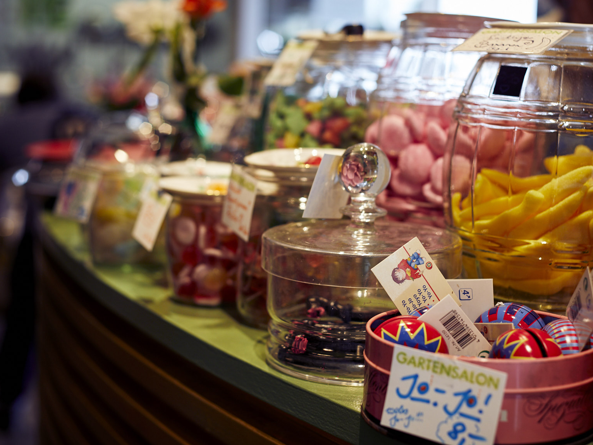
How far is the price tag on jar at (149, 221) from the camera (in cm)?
127.1
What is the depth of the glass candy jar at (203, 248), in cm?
116.7
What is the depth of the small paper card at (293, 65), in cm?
134.5
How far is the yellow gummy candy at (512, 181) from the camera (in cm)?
89.6
